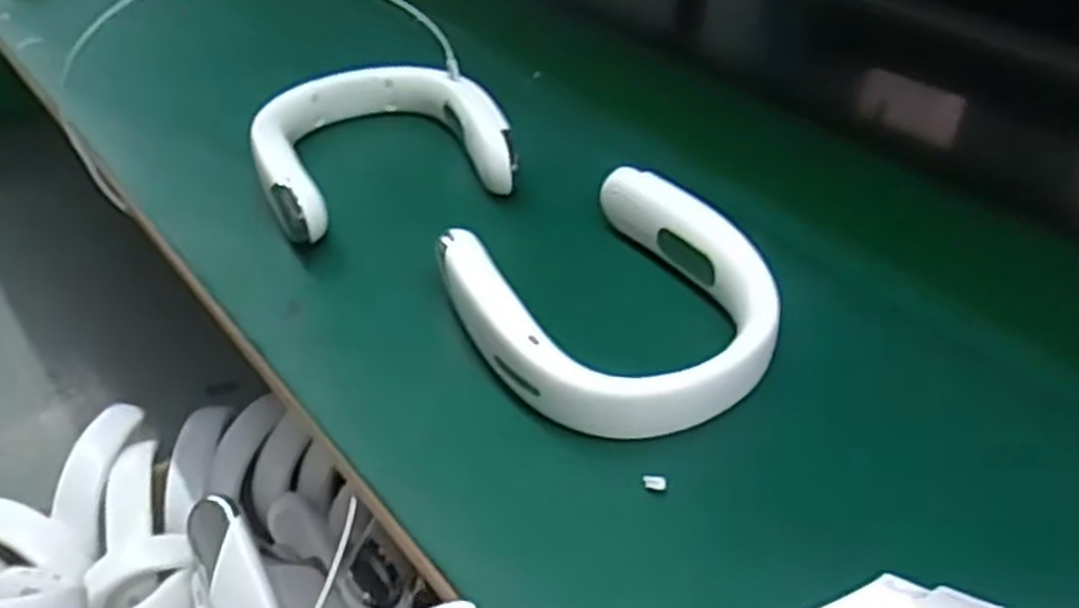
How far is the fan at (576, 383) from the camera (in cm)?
57.9
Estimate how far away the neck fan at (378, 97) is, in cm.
73.8
